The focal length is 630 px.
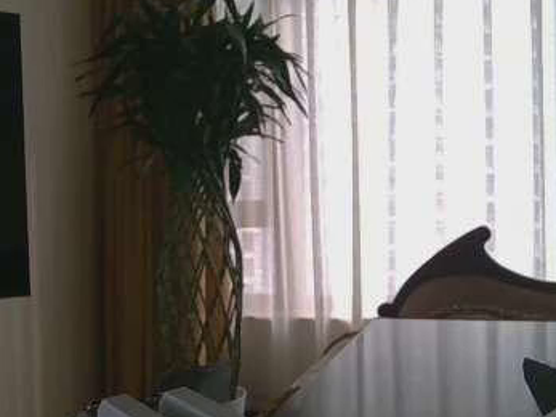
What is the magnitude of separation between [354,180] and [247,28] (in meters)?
0.870

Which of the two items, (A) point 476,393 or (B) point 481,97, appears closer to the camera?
(A) point 476,393

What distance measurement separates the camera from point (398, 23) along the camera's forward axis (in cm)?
262.7

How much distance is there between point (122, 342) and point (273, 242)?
2.556 ft

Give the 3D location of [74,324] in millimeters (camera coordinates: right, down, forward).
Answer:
(-850, 491, 2744)

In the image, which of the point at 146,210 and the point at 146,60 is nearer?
the point at 146,60

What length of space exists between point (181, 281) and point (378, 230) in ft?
3.019

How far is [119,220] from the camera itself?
111.09 inches

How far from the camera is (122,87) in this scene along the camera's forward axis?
2.016 m

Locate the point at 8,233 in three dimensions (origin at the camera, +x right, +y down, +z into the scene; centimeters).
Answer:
(-85.3, 8.1, 210.9)

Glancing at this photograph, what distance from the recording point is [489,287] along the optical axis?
1.923m

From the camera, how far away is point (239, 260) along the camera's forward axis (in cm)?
213.2

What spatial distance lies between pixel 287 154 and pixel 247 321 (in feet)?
2.527

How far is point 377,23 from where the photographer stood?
2.657 metres

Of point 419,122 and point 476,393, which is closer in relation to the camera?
point 476,393

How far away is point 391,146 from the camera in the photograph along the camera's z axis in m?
2.636

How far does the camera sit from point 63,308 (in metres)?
2.679

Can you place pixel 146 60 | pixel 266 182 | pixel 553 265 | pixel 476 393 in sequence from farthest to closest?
1. pixel 266 182
2. pixel 553 265
3. pixel 146 60
4. pixel 476 393

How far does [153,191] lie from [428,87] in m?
1.256

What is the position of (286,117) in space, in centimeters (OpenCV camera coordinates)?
(3.6, -35.9, 252.3)

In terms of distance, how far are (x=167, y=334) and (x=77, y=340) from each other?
85.5 centimetres

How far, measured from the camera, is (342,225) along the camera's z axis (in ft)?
8.879

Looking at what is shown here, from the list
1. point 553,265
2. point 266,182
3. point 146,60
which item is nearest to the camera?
point 146,60
